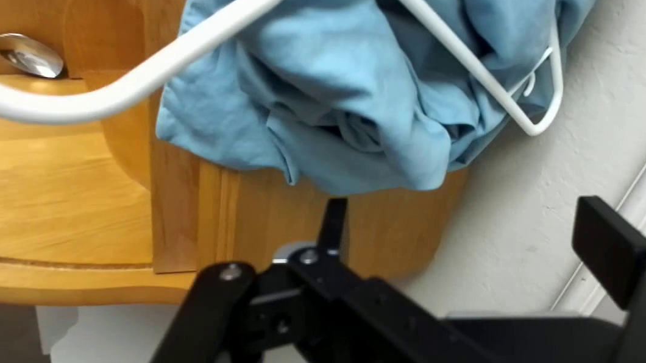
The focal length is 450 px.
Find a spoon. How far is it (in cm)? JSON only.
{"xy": [31, 55], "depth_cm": 51.0}
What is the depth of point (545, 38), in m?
0.248
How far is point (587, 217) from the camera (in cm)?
15.1
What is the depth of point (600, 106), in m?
0.334
